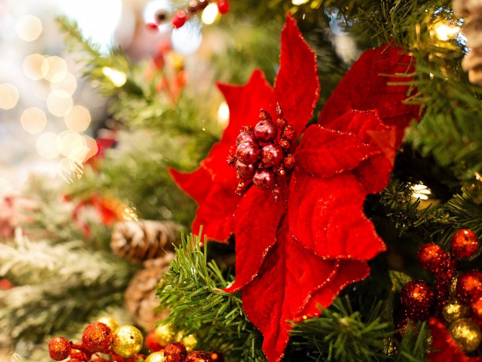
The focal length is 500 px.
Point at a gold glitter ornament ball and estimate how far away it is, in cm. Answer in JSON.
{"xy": [127, 341], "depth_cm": 32.3}
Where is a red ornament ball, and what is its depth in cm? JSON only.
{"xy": [417, 297], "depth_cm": 28.3}
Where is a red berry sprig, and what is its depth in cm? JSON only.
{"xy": [263, 152], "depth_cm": 30.4}
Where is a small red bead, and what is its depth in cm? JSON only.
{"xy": [464, 243], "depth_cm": 27.4}
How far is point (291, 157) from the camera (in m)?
0.308
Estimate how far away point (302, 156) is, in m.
0.307
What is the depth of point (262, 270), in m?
0.308
